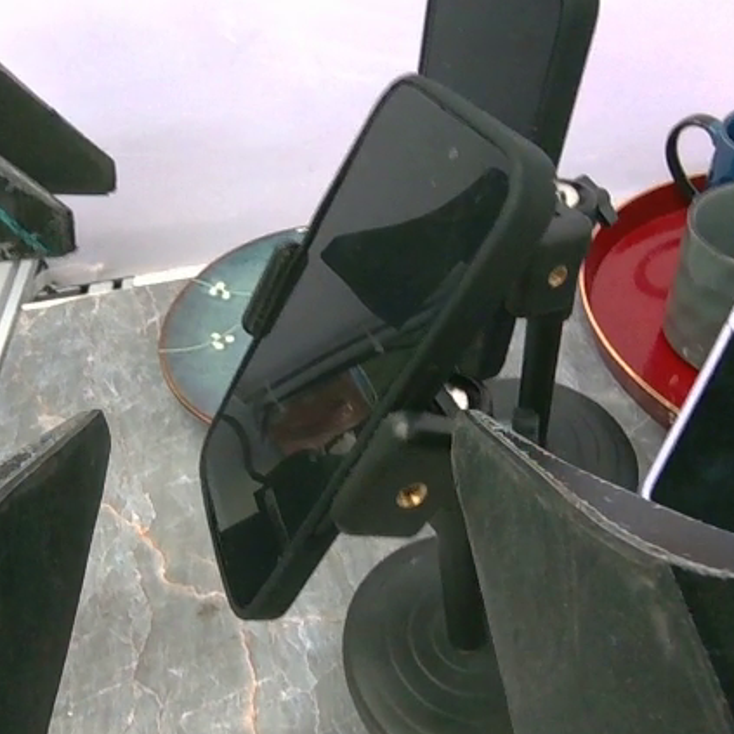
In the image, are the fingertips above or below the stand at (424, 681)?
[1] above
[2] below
1
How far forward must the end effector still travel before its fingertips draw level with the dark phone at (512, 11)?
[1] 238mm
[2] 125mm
2
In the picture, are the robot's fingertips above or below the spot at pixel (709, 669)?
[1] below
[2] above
2
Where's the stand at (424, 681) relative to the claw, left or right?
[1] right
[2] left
1
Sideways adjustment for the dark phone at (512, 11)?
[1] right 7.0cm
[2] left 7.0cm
1
